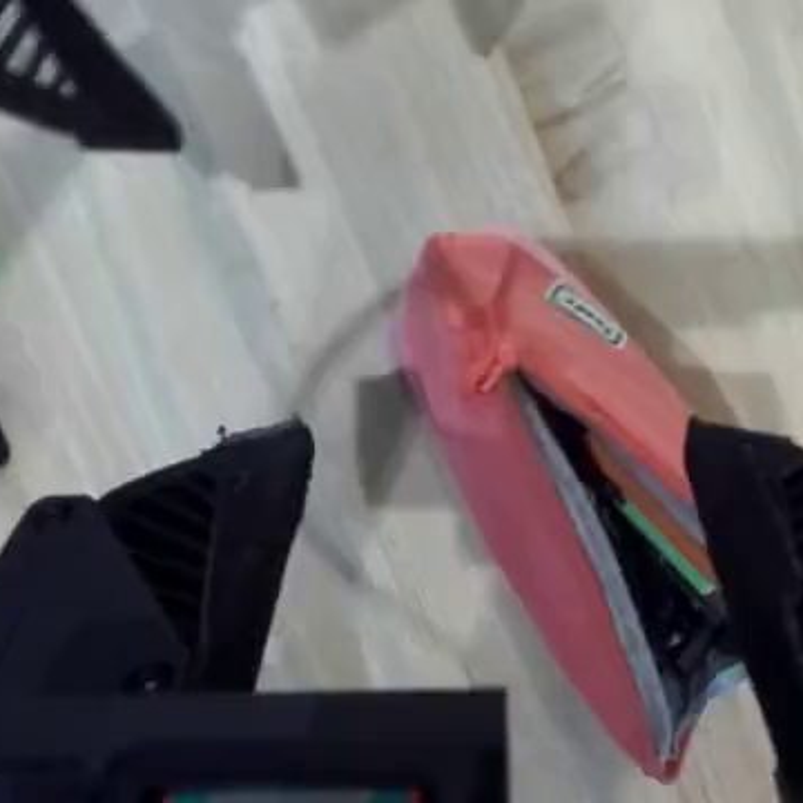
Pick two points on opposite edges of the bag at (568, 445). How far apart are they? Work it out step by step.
Actual span ≈ 22.2 cm
Opposite edges: (440, 234), (717, 692)
Span in the image = √((717 − 440)² + (692 − 234)²) = 535 px
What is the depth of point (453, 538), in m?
0.387
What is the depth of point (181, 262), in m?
0.375
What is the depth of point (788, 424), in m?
0.369
